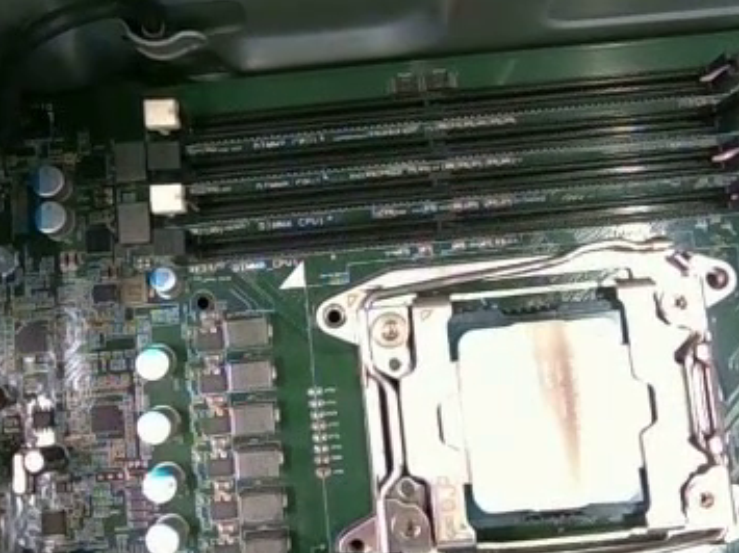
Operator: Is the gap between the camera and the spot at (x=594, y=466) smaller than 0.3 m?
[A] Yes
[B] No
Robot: [A]
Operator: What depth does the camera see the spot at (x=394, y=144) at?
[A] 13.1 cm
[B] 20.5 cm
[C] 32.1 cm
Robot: [B]
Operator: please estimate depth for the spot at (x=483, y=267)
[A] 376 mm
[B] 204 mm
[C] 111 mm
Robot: [B]
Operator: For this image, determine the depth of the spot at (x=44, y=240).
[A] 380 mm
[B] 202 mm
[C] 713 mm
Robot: [B]
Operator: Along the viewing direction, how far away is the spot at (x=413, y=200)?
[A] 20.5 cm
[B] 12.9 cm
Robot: [A]
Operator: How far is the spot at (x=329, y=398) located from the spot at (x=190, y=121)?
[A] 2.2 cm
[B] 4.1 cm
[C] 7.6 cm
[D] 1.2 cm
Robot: [C]
